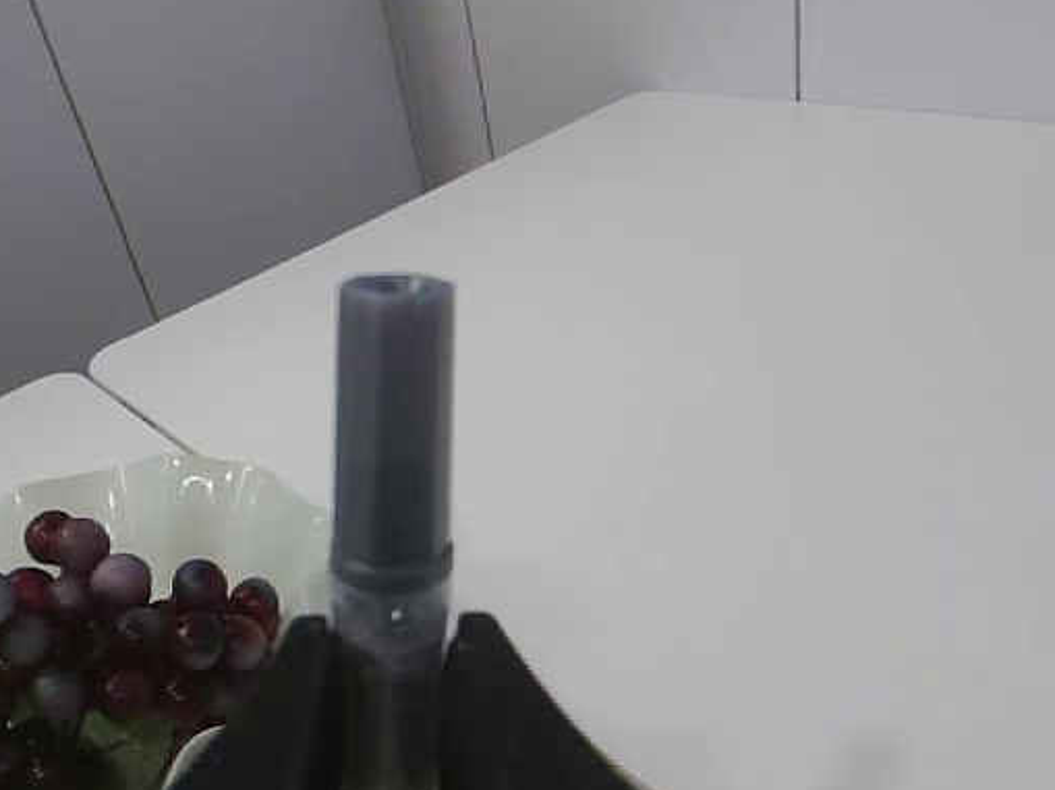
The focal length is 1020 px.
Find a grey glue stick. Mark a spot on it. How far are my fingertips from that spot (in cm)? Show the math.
Where the fingertips would meet: pixel (387, 644), depth ~ 12.1 cm
Grey glue stick: pixel (392, 428), depth ~ 10.4 cm
Ahead = object depth - fingertip depth = 10.4 - 12.1 = -1.7 cm
Right of the fingertips ~ 0.1 cm
Down from the fingertips ~ -2.6 cm
Distance = sqrt(ahead**2 + right**2 + down**2) = sqrt((-1.7)**2 + 0.1**2 + (-2.6)**2) = 3.1 cm
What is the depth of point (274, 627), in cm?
37.0
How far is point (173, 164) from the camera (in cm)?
110.8
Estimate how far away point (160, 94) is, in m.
1.078
